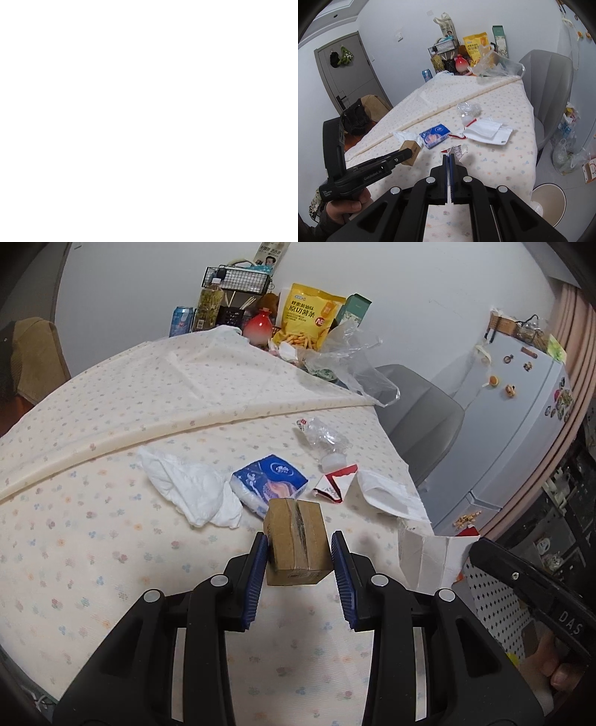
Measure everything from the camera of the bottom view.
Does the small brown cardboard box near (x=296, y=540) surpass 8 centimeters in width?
no
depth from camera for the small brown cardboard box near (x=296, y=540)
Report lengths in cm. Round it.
12
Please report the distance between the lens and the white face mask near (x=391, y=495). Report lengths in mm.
237
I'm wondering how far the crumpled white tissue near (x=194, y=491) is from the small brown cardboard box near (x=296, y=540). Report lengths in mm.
93
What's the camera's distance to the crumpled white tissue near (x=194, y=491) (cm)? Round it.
16
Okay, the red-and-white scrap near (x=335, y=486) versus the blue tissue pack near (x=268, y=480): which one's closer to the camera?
blue tissue pack
